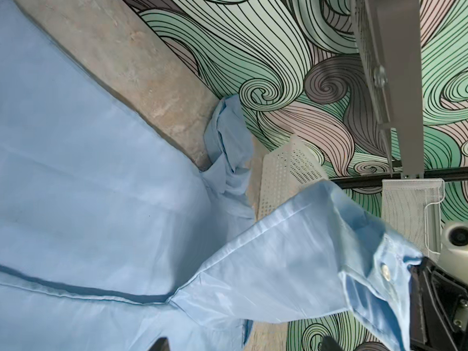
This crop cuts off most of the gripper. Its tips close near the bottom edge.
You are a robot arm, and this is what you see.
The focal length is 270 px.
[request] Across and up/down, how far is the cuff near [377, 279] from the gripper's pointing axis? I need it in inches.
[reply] Right: 3.8 in; down: 1.9 in.
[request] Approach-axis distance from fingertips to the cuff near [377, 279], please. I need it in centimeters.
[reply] 8.3 cm.
